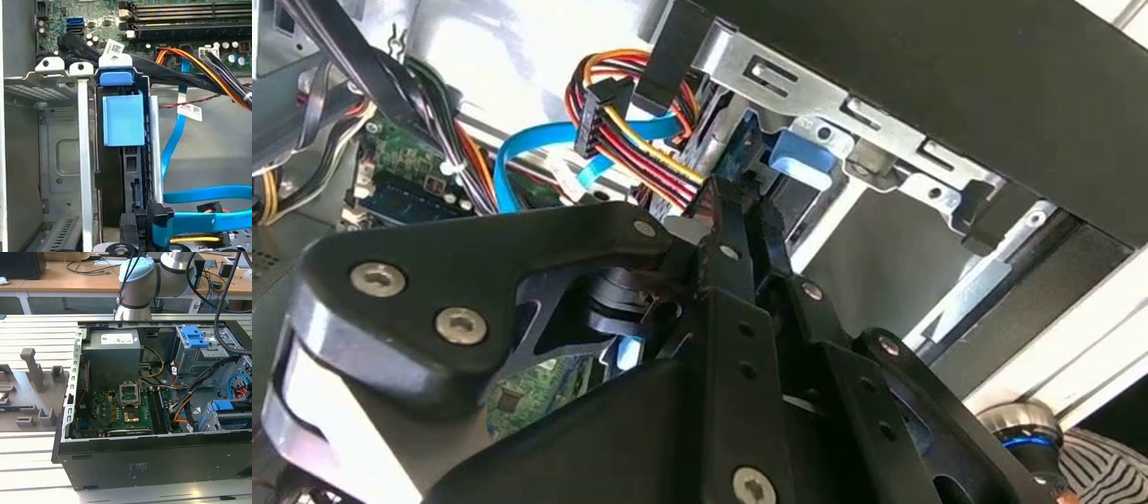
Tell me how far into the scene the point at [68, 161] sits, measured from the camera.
32.1 cm or so.

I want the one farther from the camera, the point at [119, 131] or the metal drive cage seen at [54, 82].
The metal drive cage seen at [54, 82], I'd say.

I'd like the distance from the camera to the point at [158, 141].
The point at [158, 141] sits about 17.6 cm away.

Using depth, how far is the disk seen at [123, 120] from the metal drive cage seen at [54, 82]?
It's about 5.7 cm.

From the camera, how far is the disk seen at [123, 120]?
Maybe 16.5 cm.

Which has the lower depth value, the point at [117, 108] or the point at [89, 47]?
It looks like the point at [117, 108] is nearer.

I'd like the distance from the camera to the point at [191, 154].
Maybe 32.6 cm.

